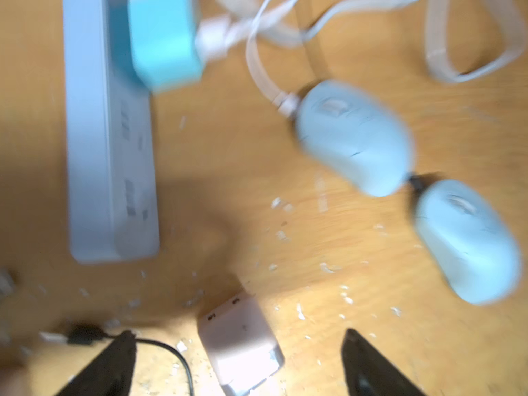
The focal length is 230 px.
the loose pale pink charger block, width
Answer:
The loose pale pink charger block has a width of 4.0 centimeters.
